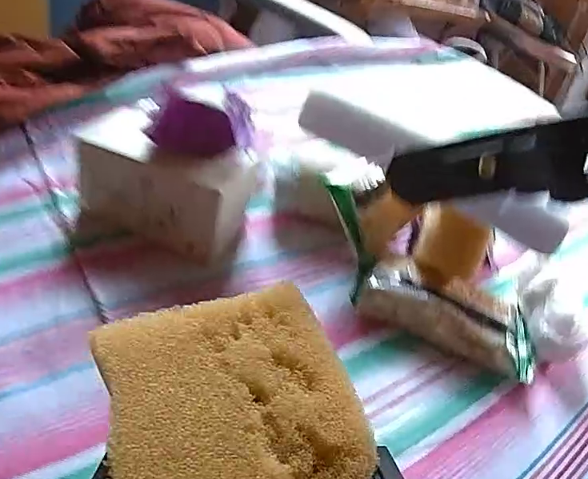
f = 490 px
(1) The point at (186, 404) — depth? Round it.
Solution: 4 inches
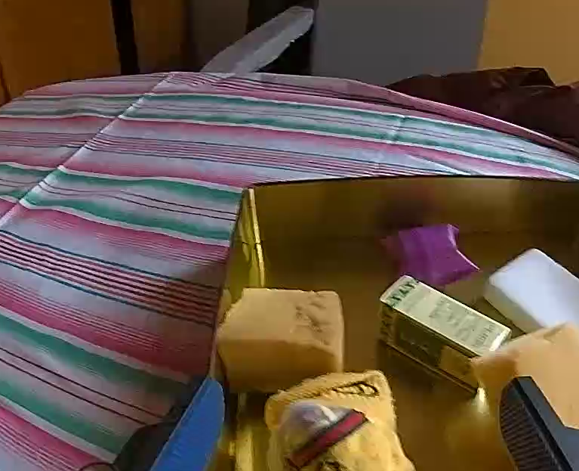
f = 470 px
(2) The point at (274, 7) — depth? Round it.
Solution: 41 inches
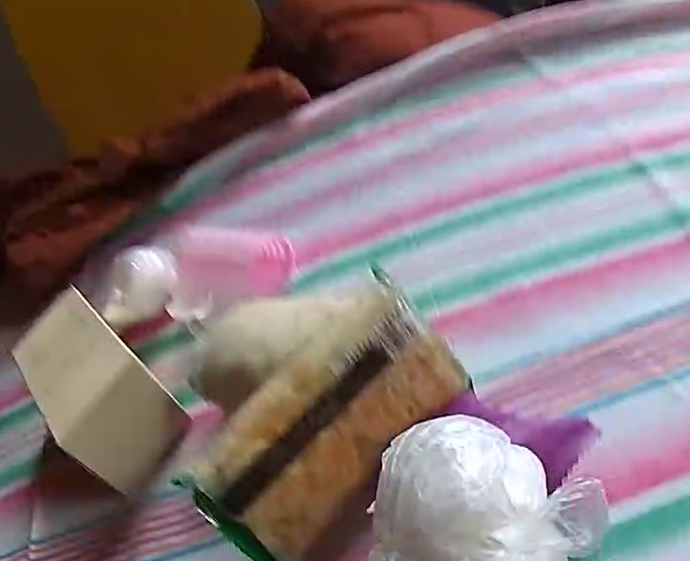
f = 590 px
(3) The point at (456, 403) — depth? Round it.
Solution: 8 inches
